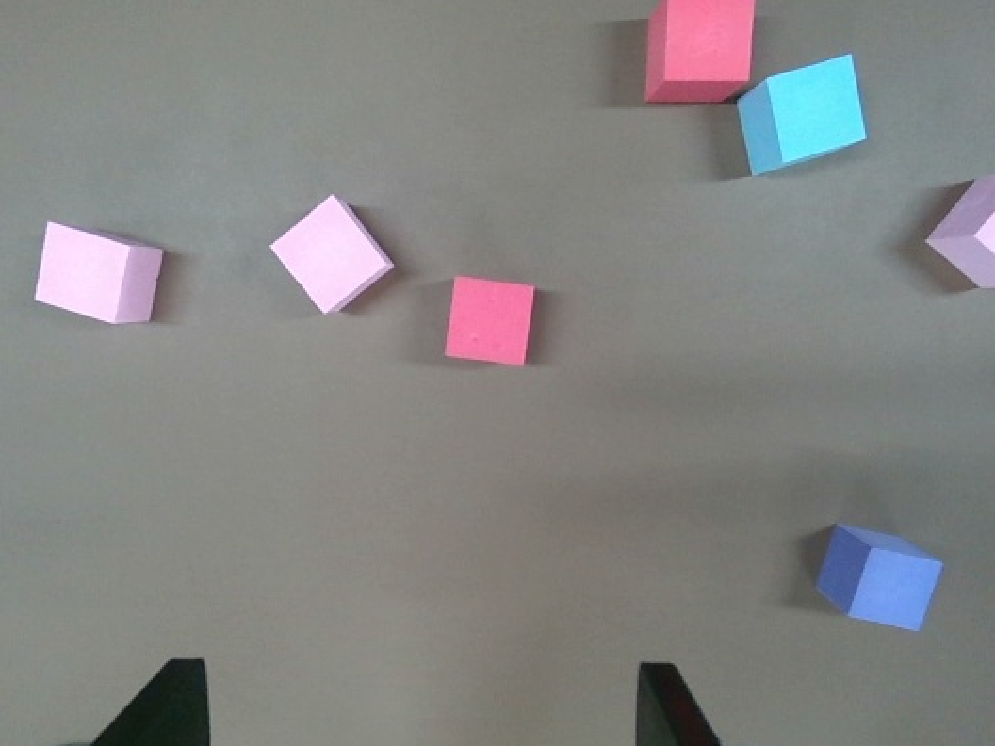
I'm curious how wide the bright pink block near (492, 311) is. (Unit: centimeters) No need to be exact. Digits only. 6
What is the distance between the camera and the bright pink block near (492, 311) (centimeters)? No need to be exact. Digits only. 54
